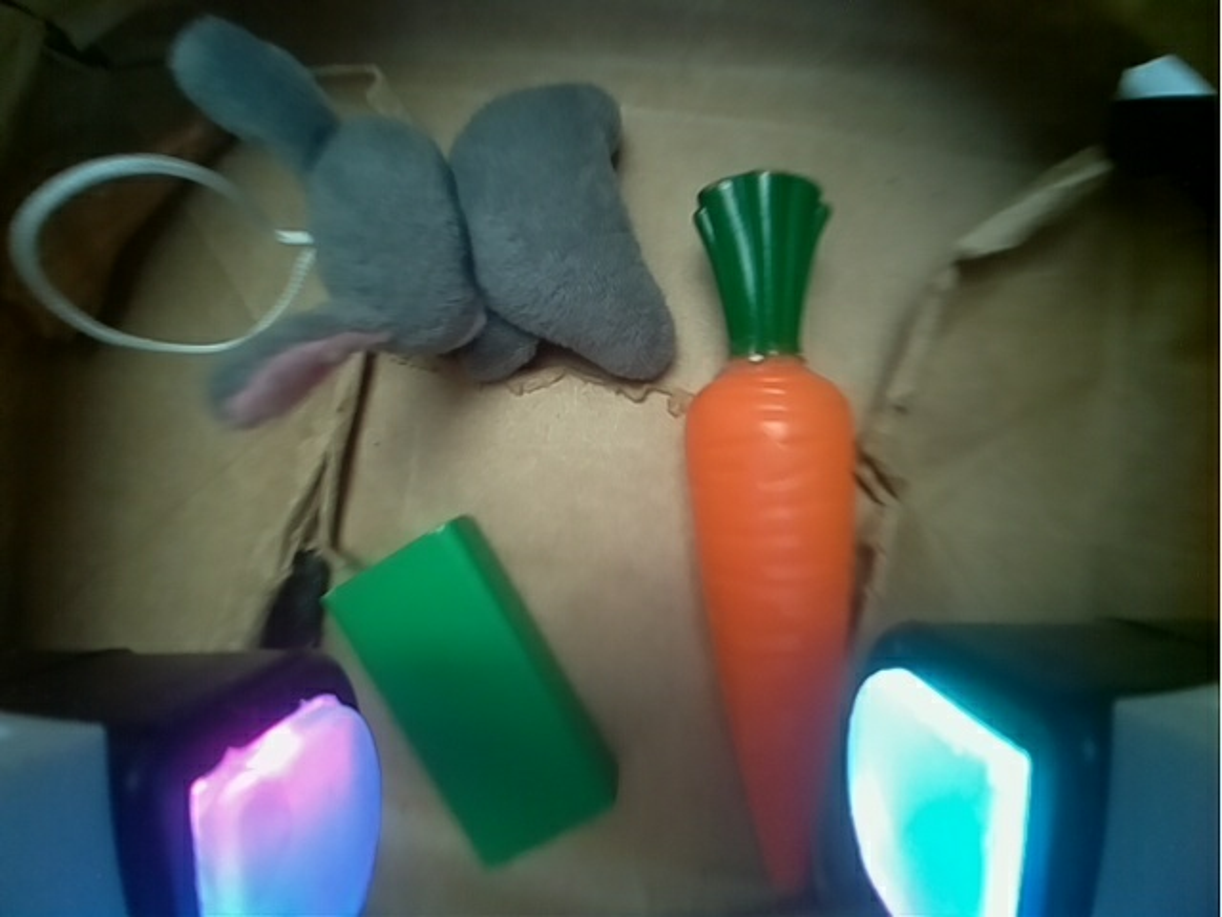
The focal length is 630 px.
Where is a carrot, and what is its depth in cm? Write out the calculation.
Pixel: (770, 553)
Endpoints: (694, 532), (855, 525)
Size in the image = √((855 − 694)² + (532 − 525)²) = 161 px
Real size ≈ 2.7 cm
Distance = focal length × real size ÷ size in the image = 630 × 2.7 ÷ 161 = 10.6 cm
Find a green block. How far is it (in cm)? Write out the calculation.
Pixel: (472, 690)
Endpoints: (393, 553), (559, 834)
Size in the image = √((559 − 393)² + (834 − 553)²) = 326 px
Real size ≈ 6.1 cm
Distance = focal length × real size ÷ size in the image = 630 × 6.1 ÷ 326 = 11.8 cm
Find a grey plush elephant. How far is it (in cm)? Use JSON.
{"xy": [461, 247], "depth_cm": 9.8}
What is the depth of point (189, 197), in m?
0.140
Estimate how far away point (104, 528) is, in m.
0.140
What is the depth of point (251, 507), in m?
0.136
